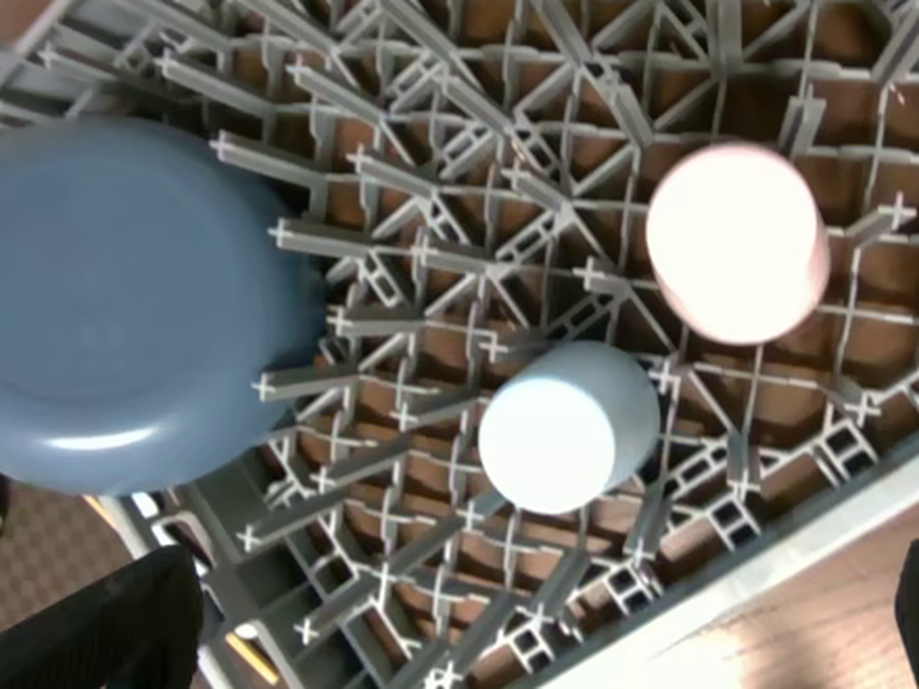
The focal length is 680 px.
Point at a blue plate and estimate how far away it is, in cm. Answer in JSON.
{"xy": [90, 303], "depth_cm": 31.2}
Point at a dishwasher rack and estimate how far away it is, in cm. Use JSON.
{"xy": [894, 397], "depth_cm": 32.7}
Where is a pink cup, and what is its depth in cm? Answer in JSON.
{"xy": [732, 243], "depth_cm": 22.8}
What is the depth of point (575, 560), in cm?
35.7
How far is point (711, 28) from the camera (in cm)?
28.6
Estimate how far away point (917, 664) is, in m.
0.086
